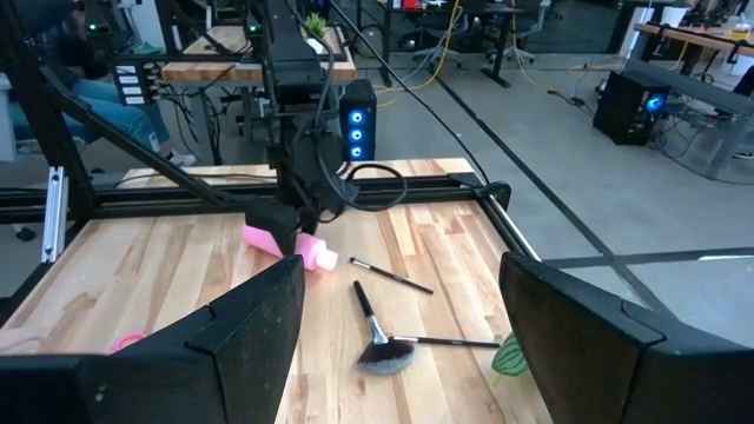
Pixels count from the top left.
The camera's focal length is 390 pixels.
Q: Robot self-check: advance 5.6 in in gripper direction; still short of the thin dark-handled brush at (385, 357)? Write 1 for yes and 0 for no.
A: 1
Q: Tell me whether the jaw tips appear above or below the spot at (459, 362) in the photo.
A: above
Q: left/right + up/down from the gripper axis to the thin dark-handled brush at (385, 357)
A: right 0.1 in; down 10.5 in
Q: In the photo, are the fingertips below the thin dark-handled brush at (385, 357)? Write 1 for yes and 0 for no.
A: 0
